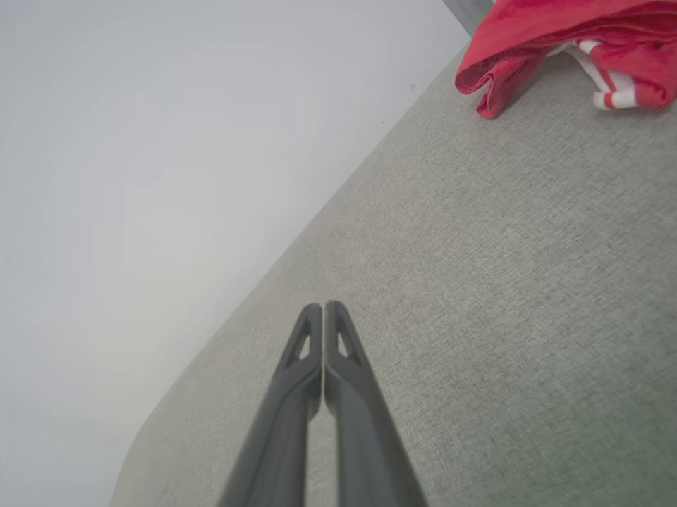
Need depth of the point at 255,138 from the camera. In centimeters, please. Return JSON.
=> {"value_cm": 55.2}
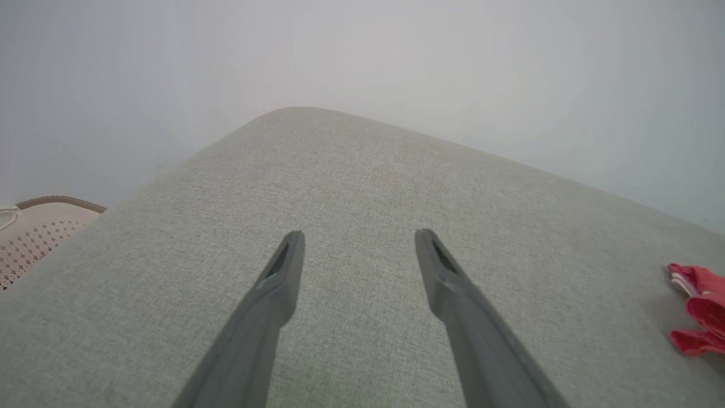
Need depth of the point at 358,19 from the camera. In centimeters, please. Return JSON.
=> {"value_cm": 52.7}
